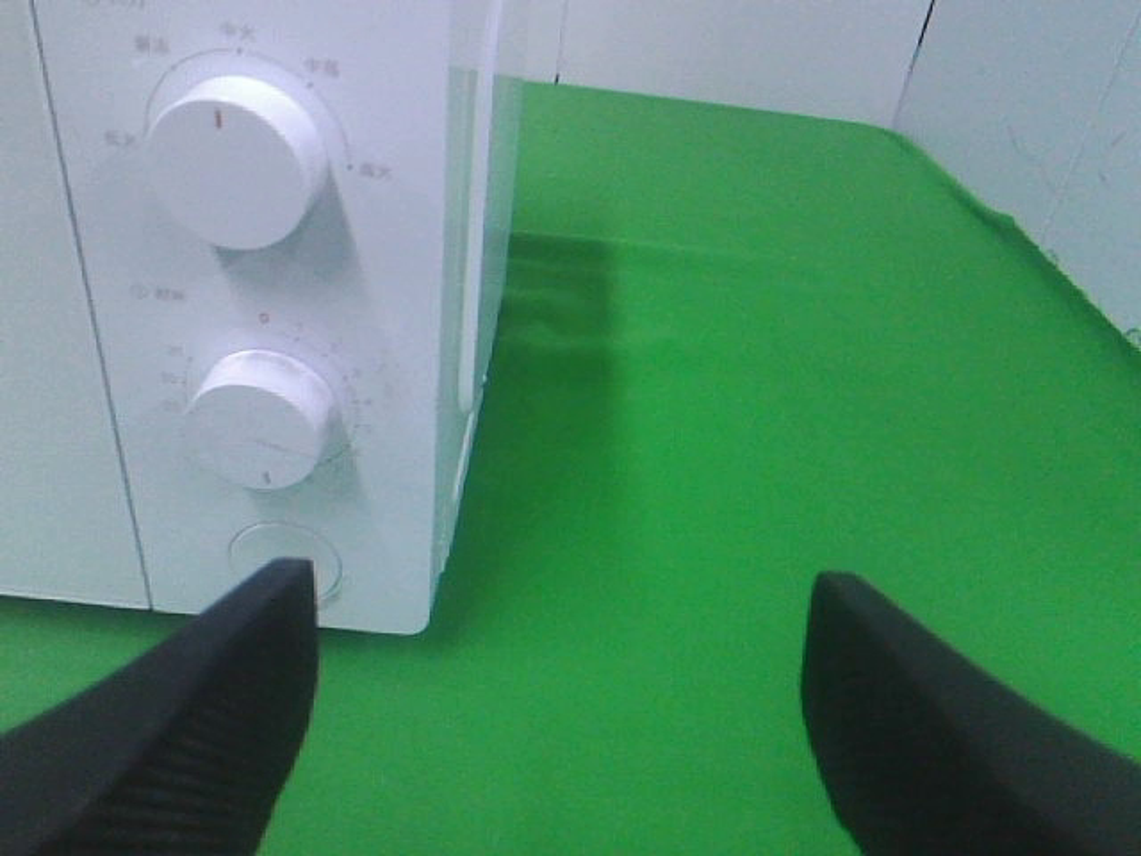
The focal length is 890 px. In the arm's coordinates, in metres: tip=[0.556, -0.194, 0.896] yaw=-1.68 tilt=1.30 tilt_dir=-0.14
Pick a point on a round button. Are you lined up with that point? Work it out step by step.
Round button: pixel (236, 152)
Spot straight below the gripper: below the image
Gap right in the image: about -0.076 m
Gap up in the image: about 0.118 m
Image right, in the arm's axes = (cos(yaw), sin(yaw)) = (cos(-1.68), sin(-1.68)) = (-0.109, -0.994)
Image up, in the arm's axes = (-sin(yaw), cos(yaw)) = (0.994, -0.109)
Move = gap right * image right + gap up * image up = -0.076 * (-0.109, -0.994) + 0.118 * (0.994, -0.109) = (0.126, 0.063) m
Target = tip + move = (0.556, -0.194) + (0.126, 0.063) = (0.682, -0.131) m
Length of the move = sqrt(0.126^2 + 0.063^2) = 0.141 m
Lined up (within 0.02 m)? 0.141 >= 0.02, so no
